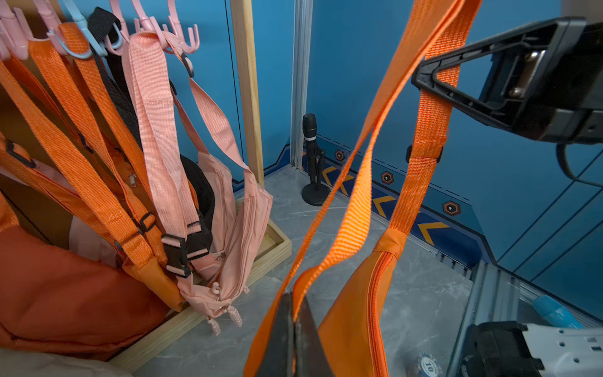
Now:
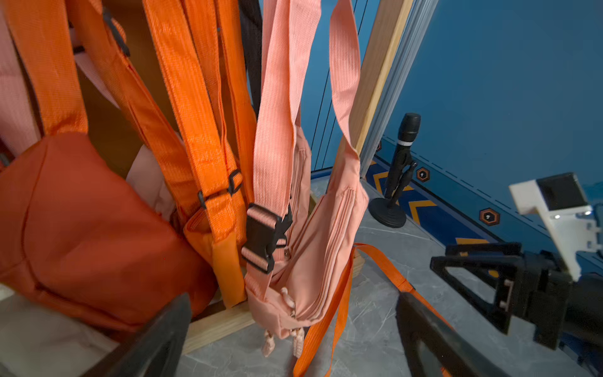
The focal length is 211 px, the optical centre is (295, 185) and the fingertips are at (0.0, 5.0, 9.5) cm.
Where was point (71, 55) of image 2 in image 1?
out of view
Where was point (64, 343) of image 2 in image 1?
[44, 367]
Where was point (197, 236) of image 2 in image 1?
[129, 268]
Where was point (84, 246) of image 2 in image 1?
[41, 301]
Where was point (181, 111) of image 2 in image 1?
[84, 194]
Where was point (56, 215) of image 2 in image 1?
[12, 287]
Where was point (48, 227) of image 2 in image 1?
[7, 297]
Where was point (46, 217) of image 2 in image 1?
[3, 291]
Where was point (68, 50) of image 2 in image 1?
out of view
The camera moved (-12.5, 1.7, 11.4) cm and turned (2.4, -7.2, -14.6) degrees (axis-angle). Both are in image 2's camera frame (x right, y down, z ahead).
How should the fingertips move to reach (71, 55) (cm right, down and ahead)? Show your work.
In image 1: out of view, so can't triangulate
Estimated depth: about 16.8 cm
Right of the camera: about -17.9 cm
Down from the camera: about -9.7 cm
Offset = (right, down, depth) - fingertips = (-17.9, -9.7, 16.8) - (0.0, 5.0, 9.5) = (-17.9, -14.7, 7.3) cm
Between the fingers? no
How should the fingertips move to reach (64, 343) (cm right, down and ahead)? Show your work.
In image 1: (44, 367)
Lens distortion: small, but non-square pixels can throw off triangulation
Estimated depth: about 17.5 cm
Right of the camera: about -19.2 cm
Down from the camera: about 12.4 cm
Offset = (right, down, depth) - fingertips = (-19.2, 12.4, 17.5) - (0.0, 5.0, 9.5) = (-19.2, 7.4, 8.0) cm
Between the fingers? no
